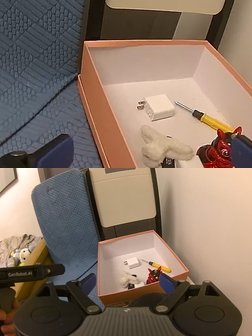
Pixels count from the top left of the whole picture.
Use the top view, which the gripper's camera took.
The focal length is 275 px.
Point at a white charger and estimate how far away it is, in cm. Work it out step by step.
Position in the image: (159, 106)
Edges: (144, 110), (172, 103)
Apparent size = sqrt((172 - 144)^2 + (110 - 103)^2) = 29 px
Physical size: about 6.4 cm
Depth = focal length * physical size / apparent size = 275 * 6.4 / 29 = 60.7 cm
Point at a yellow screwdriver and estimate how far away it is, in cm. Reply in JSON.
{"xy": [208, 119], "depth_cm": 60.2}
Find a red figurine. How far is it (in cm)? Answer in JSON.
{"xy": [217, 154], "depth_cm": 50.0}
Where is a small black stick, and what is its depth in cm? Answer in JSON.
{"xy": [168, 165], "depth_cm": 48.9}
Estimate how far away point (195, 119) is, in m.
0.629
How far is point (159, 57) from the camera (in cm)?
65.7
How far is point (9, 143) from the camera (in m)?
0.433
